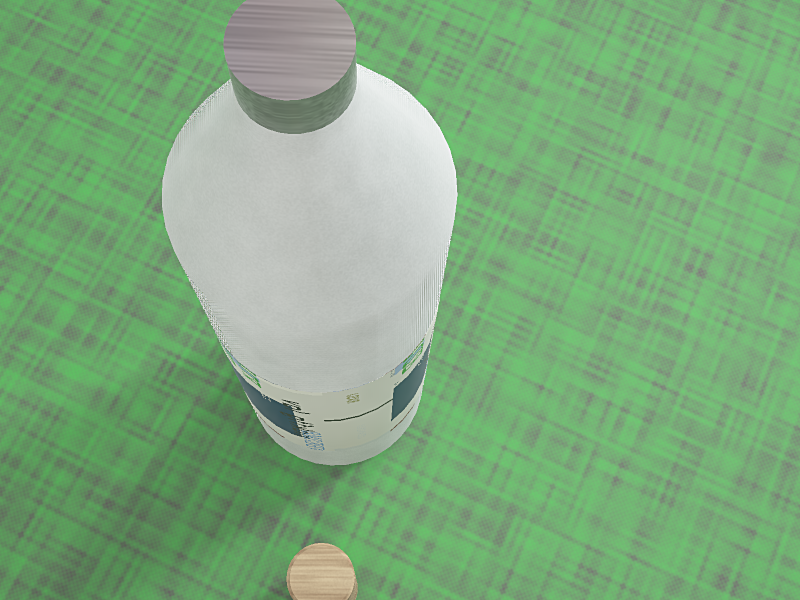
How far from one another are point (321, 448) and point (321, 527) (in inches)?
2.13

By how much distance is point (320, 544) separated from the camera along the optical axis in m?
0.423

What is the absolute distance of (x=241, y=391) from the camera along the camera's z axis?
1.726ft

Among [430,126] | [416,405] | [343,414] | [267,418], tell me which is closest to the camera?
[430,126]

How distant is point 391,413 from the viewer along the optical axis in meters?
0.443

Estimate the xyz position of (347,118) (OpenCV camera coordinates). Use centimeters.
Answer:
(-1.3, -4.4, 25.1)

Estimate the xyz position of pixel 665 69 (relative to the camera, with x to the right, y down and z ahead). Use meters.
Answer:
(0.152, -0.132, 0.592)

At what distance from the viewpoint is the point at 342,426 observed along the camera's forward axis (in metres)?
0.427

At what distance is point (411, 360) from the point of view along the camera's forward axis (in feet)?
1.261

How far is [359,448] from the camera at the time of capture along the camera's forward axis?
18.97 inches

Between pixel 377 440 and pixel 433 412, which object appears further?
pixel 433 412

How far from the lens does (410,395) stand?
1.471 ft

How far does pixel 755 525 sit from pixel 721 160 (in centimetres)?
19.9

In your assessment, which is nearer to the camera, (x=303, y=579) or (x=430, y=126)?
(x=430, y=126)

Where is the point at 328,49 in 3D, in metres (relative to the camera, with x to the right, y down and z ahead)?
(-0.016, -0.057, 0.234)

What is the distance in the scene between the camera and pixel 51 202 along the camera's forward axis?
1.826 feet

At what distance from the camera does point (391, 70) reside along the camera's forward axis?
587mm

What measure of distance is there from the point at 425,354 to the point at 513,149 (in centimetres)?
19.7

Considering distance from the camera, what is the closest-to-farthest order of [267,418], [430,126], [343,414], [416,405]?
[430,126]
[343,414]
[267,418]
[416,405]

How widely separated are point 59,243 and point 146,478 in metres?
0.136

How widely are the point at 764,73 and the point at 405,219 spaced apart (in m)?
0.386

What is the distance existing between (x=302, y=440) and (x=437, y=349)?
4.05 inches

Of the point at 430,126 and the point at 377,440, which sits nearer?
the point at 430,126
